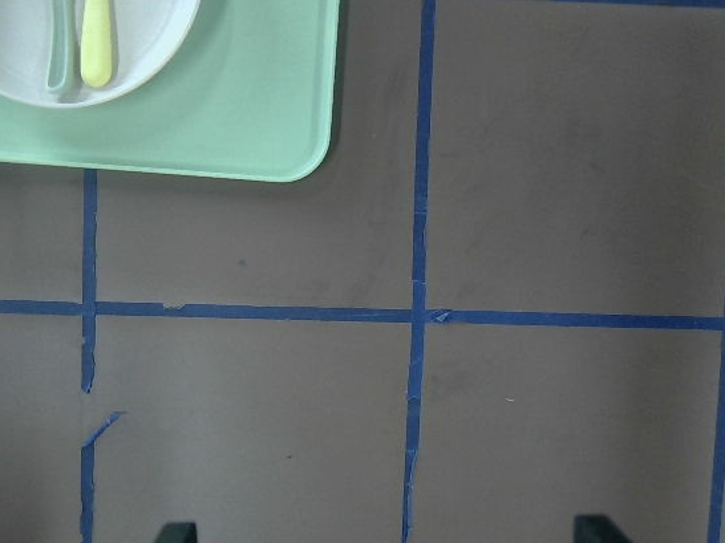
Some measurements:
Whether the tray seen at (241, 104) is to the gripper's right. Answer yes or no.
no
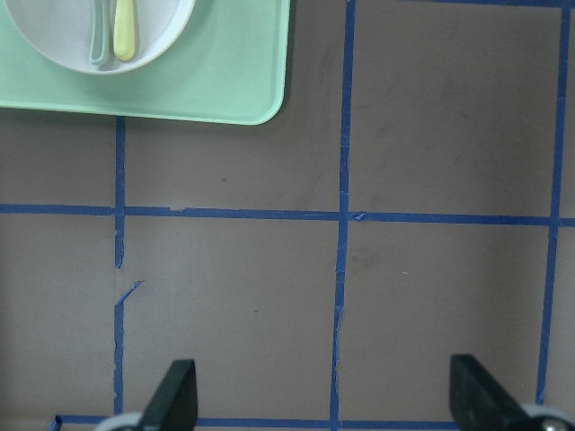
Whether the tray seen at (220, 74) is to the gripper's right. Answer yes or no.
no
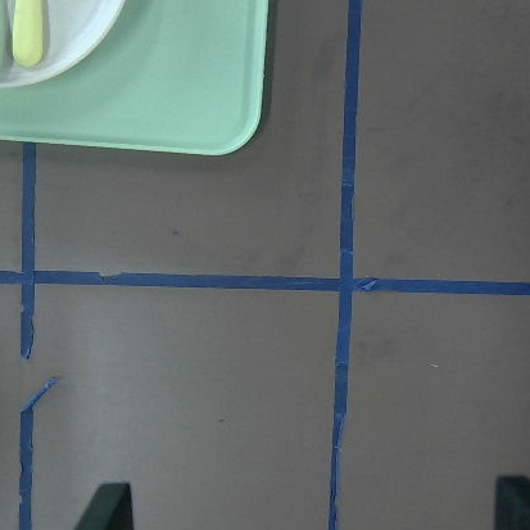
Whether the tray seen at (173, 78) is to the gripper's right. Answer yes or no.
no
